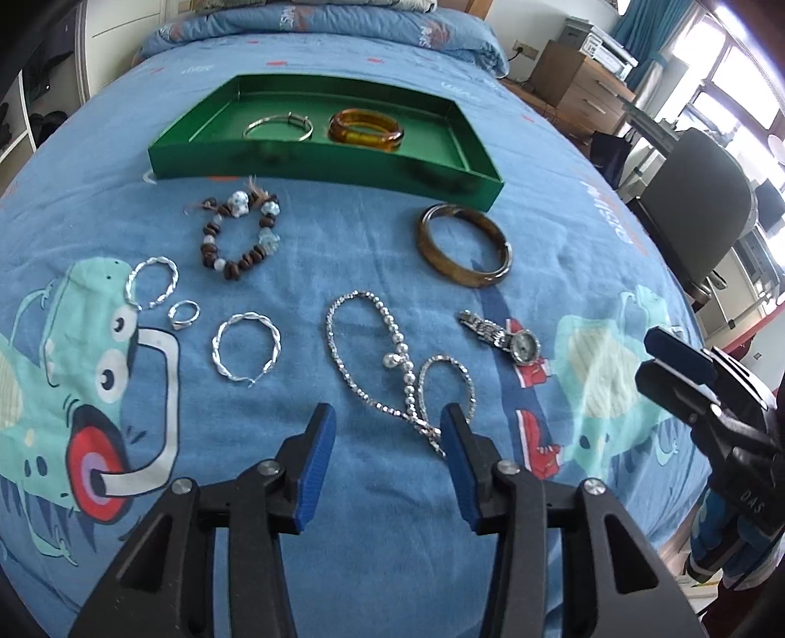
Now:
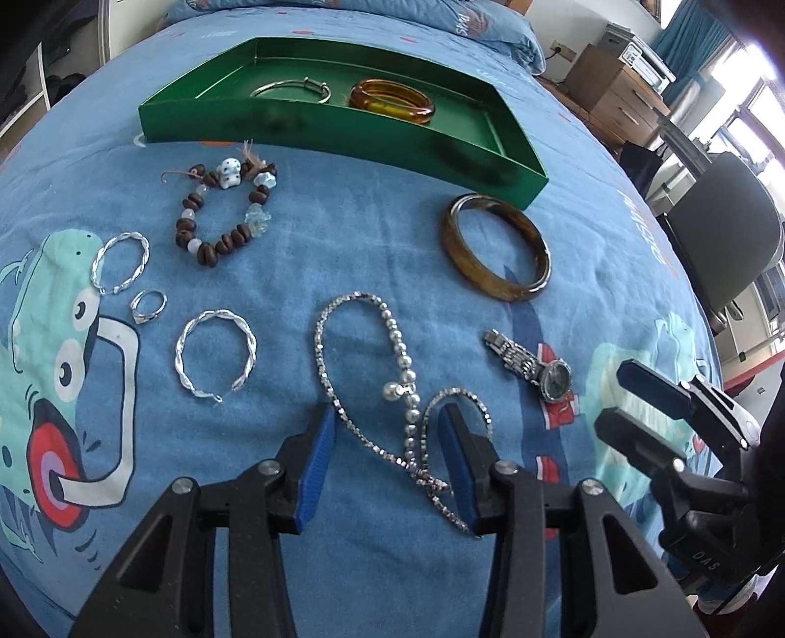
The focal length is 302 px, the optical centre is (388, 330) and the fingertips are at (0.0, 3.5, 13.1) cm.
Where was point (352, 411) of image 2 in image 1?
[361, 379]
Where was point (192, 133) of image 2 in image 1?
[199, 169]
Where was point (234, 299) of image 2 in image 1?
[258, 304]
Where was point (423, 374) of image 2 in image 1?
[413, 347]
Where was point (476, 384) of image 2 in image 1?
[456, 352]
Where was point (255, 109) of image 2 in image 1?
[251, 147]
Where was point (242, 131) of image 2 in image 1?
[242, 166]
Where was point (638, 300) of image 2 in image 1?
[602, 277]
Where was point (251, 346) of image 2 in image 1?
[276, 337]
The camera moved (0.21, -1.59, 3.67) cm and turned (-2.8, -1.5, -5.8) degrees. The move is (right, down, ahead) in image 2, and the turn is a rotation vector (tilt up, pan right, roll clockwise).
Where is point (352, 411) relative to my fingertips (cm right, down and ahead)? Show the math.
Same point in image 1: (361, 379)
Lens distortion: small
With the camera's turn undone = (361, 379) rotated by (2.8, 1.5, 5.8) degrees = (365, 361)
Parallax in y = 361 - 411 = -50 px
Pixels from centre = 361 - 330 = 31 px
Depth = (focal length * move down - pixels from centre * move ahead) / parallax = (302 * (-1.59) - 31 * 3.67) / (-50) = (-480.18 - 113.77) / (-50) = -593.95 / (-50) = 11.9 cm
Right of the camera = (x - centre x) * depth / focal length = (352 - 388) * 11.9 / 302 = -1.4 cm
Down from the camera = (y - centre y) * depth / focal length = (411 - 330) * 11.9 / 302 = 3.2 cm
From the fingertips = (right, down, depth) - fingertips = (-1.4, 3.2, 11.9) - (0.0, 3.5, 13.1) = (-1.4, -0.3, -1.2) cm
Between the fingers? yes
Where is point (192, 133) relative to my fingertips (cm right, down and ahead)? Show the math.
Same point in image 1: (199, 169)
Lens distortion: too large to triangulate
Depth: about 14.3 cm
Right of the camera: about -13.7 cm
Down from the camera: about -13.8 cm
From the fingertips = (right, down, depth) - fingertips = (-13.7, -13.8, 14.3) - (0.0, 3.5, 13.1) = (-13.7, -17.3, 1.2) cm
Between the fingers? no
